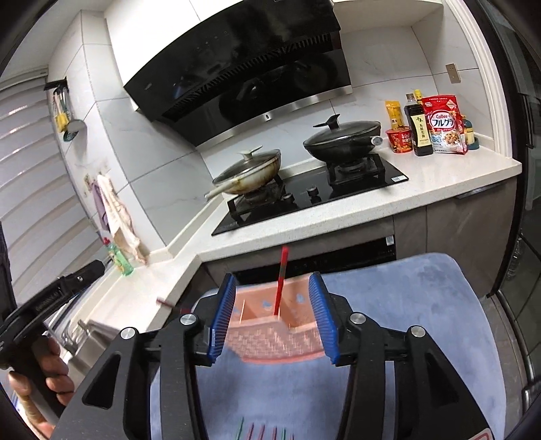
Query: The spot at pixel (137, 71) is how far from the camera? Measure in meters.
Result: 0.559 meters.
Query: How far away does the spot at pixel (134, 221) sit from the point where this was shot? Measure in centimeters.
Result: 74.1 centimeters.
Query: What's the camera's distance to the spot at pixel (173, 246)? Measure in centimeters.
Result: 79.8 centimeters.
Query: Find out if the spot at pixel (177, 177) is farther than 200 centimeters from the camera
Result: No.
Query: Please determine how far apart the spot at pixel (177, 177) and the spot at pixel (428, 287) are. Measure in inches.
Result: 41.1 inches.
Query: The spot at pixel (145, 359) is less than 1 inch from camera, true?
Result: No.
